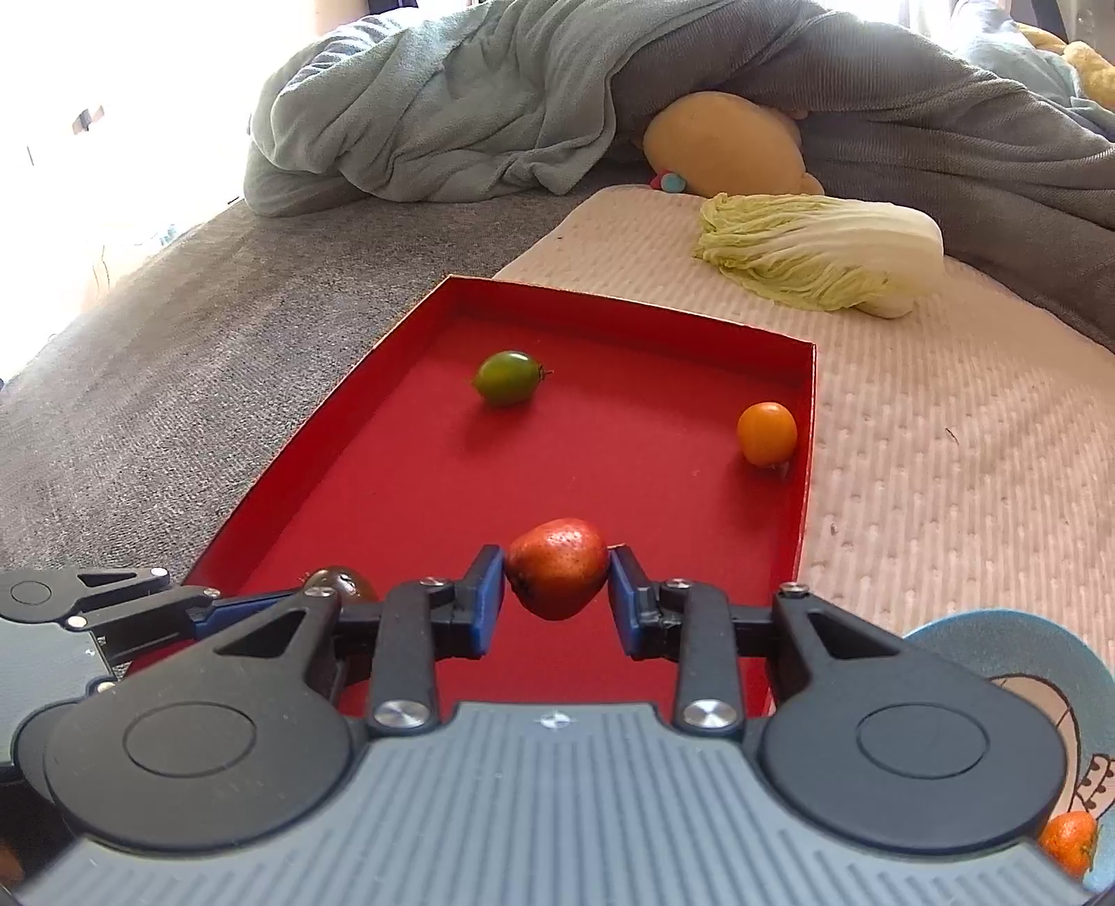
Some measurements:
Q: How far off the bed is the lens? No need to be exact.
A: 205 mm
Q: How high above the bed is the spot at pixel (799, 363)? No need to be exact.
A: 16 mm
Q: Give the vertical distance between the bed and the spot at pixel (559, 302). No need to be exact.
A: 23 mm
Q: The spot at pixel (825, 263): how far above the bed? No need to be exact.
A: 30 mm
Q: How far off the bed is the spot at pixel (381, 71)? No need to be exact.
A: 156 mm
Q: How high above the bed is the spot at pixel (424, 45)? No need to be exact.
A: 174 mm
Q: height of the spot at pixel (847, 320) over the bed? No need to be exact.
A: 0 mm
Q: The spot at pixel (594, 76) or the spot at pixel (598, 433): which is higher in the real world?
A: the spot at pixel (594, 76)
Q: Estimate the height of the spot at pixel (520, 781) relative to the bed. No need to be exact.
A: 148 mm
